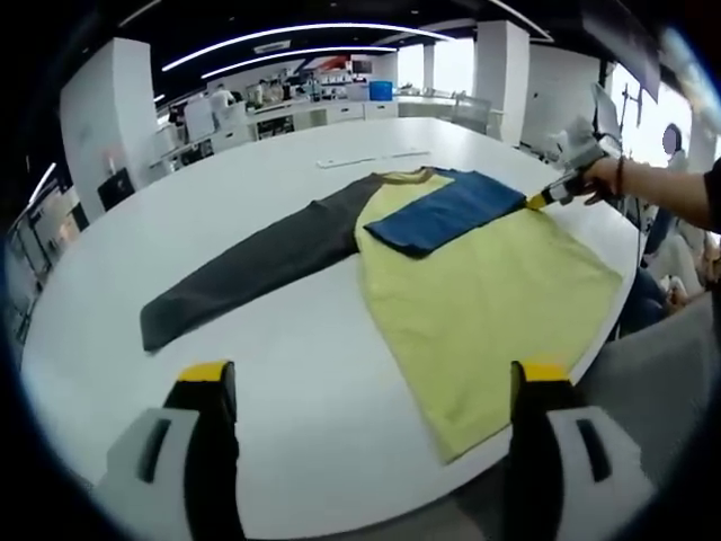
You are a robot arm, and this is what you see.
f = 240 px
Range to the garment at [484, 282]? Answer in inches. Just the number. 9.5
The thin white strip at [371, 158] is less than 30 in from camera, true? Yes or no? yes
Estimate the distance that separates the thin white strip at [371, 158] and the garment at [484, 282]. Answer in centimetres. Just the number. 43.3
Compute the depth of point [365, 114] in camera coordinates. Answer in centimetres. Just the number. 218.2
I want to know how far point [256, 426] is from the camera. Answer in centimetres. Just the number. 13.9
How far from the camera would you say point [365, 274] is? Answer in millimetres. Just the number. 254
